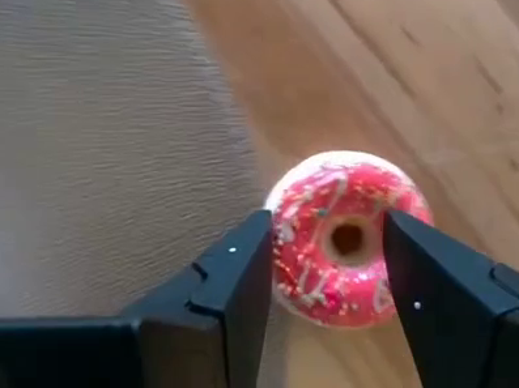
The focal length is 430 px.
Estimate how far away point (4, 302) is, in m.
0.12
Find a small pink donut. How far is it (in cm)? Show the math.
Location: (330, 199)
Edge pixels: (306, 318), (371, 155)
Size in the image = √((371 - 306)² + (318 - 155)²) = 175 px
True size ≈ 4.5 cm
Depth = focal length · true size / size in the image = 430 · 4.5 / 175 = 11.1 cm
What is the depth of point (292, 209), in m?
0.11
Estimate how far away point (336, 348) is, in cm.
12.2
